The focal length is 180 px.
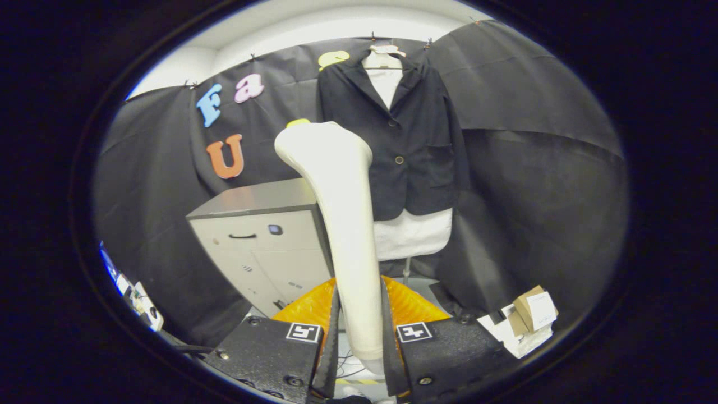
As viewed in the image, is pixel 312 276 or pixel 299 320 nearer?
pixel 299 320

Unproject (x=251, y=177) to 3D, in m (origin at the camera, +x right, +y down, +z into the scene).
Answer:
(-0.701, -0.197, 0.958)

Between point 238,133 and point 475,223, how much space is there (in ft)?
5.01

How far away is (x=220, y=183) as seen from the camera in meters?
0.93

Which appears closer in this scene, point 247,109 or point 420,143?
point 420,143

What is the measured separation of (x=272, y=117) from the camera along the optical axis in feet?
2.67

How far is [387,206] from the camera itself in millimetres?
534

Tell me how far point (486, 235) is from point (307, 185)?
0.92m

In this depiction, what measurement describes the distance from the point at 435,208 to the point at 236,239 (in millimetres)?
656

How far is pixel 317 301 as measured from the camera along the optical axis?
9.8 cm

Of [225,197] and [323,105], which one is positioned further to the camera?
[225,197]

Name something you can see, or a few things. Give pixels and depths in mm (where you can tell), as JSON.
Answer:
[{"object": "white garment steamer", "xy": [342, 224]}, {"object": "grey cabinet", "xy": [263, 246], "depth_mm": 487}, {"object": "dark jacket", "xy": [392, 139], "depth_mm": 478}]

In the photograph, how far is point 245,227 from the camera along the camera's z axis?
1.488 ft

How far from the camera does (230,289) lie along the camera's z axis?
0.89 metres

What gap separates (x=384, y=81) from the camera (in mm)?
424

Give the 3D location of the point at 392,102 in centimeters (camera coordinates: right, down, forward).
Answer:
(8.3, -34.3, 44.3)

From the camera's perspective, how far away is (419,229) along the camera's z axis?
581 millimetres

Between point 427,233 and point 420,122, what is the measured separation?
41.5 cm
